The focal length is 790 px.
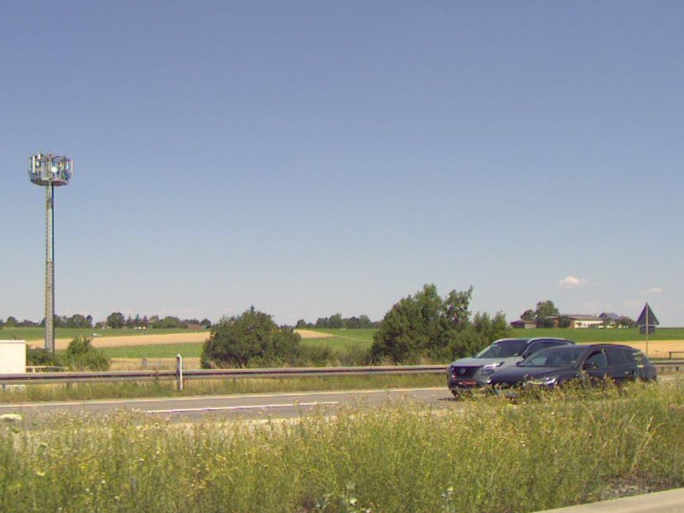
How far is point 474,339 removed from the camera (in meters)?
58.6

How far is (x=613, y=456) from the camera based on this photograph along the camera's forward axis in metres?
5.17

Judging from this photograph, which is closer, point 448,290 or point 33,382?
point 33,382

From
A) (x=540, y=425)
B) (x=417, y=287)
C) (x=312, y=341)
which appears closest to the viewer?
(x=540, y=425)

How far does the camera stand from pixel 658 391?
6557 mm

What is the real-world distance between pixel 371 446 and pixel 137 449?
1.15 m

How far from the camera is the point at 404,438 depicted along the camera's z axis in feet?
13.4

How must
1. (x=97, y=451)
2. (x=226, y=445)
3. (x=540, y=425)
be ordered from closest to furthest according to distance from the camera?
(x=97, y=451), (x=226, y=445), (x=540, y=425)

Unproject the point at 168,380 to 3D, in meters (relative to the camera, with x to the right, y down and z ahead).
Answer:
(-5.51, 3.79, 24.56)

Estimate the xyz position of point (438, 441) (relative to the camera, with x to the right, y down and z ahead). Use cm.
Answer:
(47, 89, 407)

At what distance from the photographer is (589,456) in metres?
5.04

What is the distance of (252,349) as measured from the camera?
241ft

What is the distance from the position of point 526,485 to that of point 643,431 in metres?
2.33

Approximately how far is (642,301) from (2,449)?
4272 centimetres

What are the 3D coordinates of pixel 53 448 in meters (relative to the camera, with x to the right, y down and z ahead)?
(-1.39, 0.89, 3.62)

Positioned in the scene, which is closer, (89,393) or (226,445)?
(226,445)

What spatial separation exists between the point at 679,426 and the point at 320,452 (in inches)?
144

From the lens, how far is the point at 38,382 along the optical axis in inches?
854

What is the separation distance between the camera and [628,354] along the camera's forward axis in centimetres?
769

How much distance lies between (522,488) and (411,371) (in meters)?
27.8

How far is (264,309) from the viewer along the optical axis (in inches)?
3044

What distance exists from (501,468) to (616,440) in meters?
2.02
